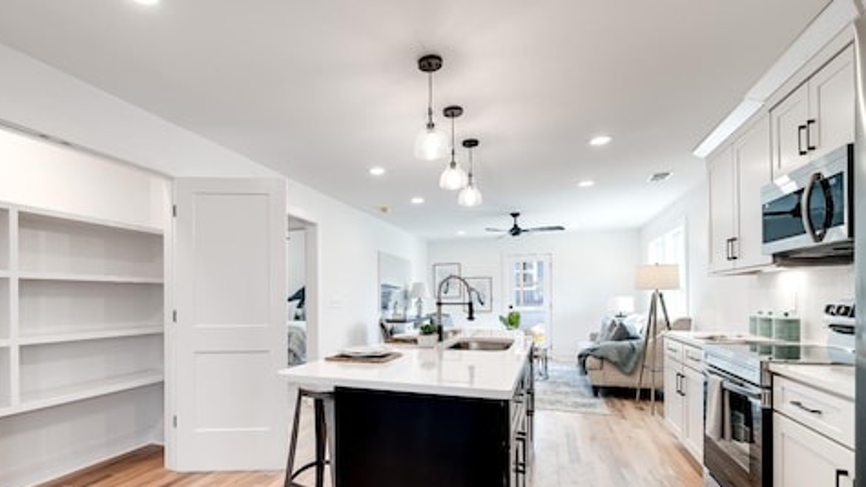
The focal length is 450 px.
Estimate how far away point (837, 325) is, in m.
2.373
